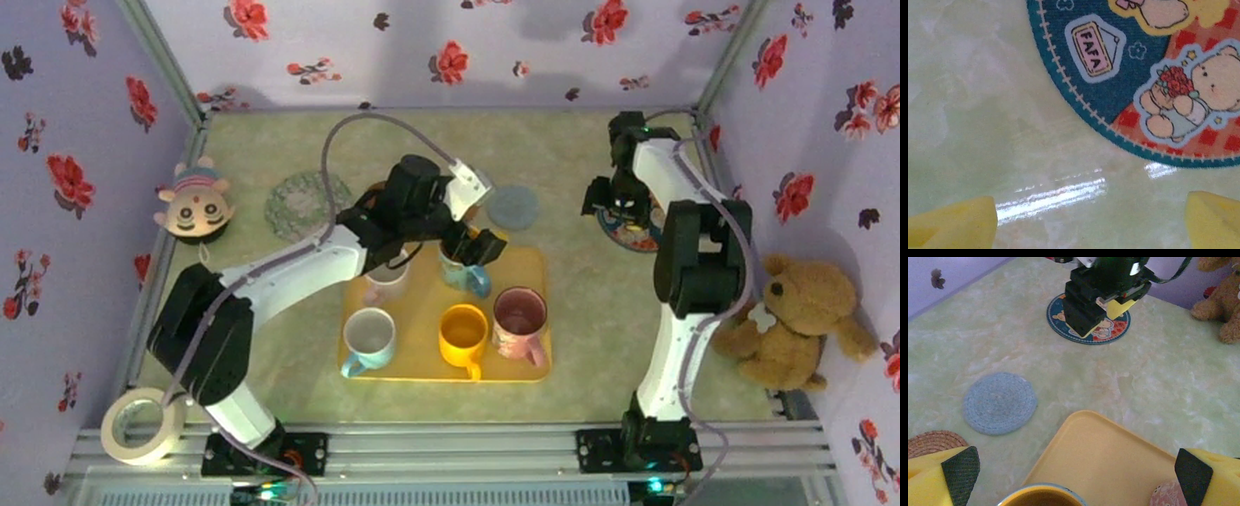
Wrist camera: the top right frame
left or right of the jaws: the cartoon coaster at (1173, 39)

Right.

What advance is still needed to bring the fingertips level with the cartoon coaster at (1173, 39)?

56 millimetres.

